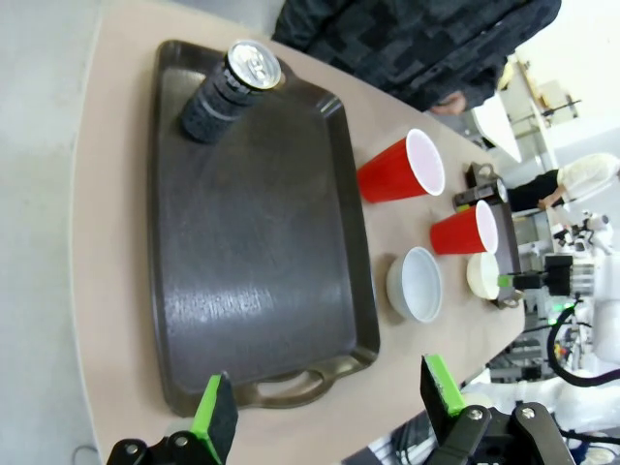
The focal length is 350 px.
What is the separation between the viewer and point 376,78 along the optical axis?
63.5 cm

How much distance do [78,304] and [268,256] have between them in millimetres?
212

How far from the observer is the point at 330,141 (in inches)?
19.45

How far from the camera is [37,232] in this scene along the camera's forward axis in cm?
77.4

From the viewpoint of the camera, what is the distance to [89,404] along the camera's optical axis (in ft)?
0.790

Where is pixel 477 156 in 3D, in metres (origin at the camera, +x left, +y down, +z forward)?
(-0.496, -0.237, 0.895)

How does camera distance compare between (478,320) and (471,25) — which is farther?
(478,320)

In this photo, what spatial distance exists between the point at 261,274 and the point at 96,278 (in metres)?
0.177

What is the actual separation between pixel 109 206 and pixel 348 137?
32.9cm

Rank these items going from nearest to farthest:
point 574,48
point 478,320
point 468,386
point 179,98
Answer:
point 179,98 < point 478,320 < point 468,386 < point 574,48

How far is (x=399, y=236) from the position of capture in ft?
1.827

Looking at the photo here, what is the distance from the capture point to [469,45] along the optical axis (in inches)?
21.20

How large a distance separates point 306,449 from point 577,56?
474.7cm

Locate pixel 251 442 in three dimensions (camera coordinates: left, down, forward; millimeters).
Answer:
(55, 218, 334)

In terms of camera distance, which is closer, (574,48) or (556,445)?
(556,445)

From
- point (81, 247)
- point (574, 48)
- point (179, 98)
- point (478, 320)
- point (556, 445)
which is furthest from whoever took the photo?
point (574, 48)

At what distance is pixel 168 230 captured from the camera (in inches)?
12.74

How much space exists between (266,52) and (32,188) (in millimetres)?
876

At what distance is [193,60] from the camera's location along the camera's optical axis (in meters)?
0.366

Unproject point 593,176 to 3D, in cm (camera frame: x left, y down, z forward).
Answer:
(-206.7, -45.0, 185.5)

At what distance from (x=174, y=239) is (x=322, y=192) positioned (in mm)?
215

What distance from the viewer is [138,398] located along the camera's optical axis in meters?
0.274
